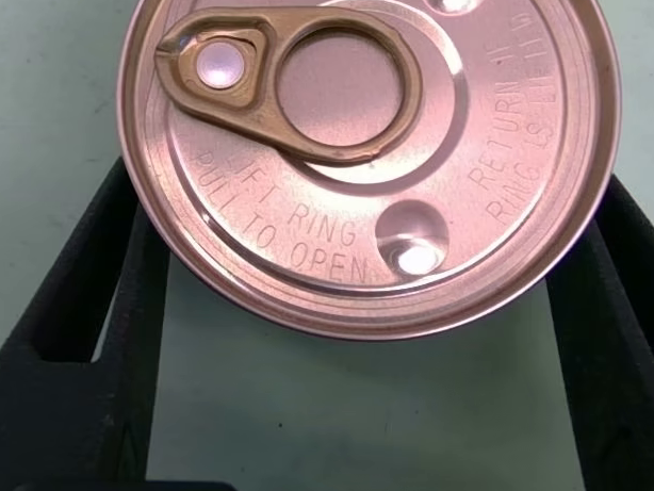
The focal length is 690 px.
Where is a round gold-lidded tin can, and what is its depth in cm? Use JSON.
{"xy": [370, 81], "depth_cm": 9.8}
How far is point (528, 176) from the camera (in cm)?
9.6
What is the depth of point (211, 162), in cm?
9.7
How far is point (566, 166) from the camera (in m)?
0.096
